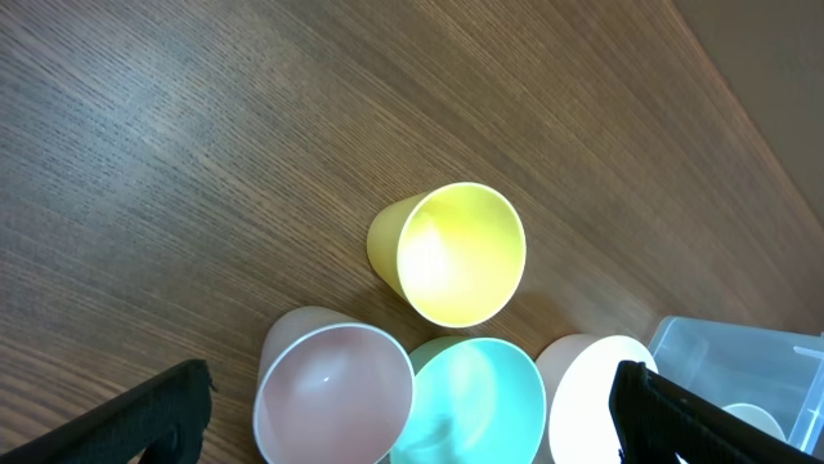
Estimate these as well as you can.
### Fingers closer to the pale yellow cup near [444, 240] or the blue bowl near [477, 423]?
pale yellow cup

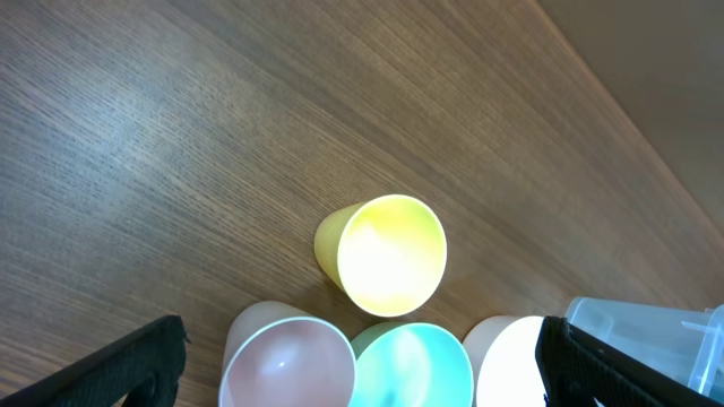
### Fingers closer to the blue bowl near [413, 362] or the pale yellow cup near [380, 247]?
pale yellow cup

